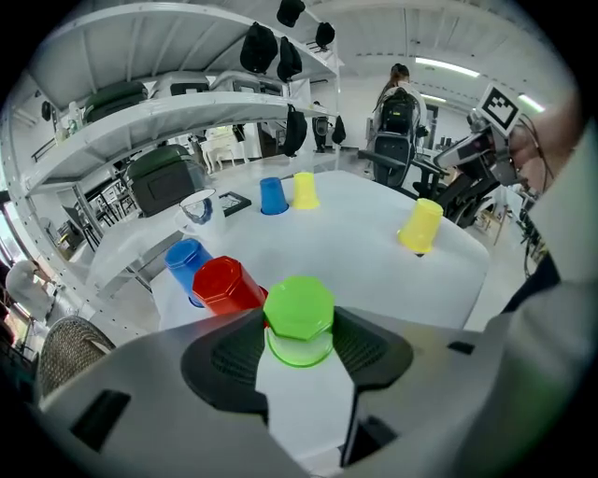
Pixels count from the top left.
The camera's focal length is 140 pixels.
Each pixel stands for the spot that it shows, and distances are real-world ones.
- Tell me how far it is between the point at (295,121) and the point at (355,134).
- In the real scene, the point at (295,121) and the point at (355,134) are separated by 172.6 in, point to point.
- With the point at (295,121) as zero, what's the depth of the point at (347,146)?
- The point at (347,146) sits deeper in the scene than the point at (295,121), by 134.1 in.
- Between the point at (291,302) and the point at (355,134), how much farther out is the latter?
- The additional distance from the camera to the point at (355,134), beyond the point at (291,302), is 139.2 in.
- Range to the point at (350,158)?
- In this image, the depth of the point at (350,158) is roughly 150.1 in.
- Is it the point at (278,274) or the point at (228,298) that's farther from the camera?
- Of the two, the point at (278,274) and the point at (228,298), the farther is the point at (278,274).
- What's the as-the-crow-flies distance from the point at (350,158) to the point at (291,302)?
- The point at (291,302) lies at a distance from the point at (350,158) of about 188.0 in.
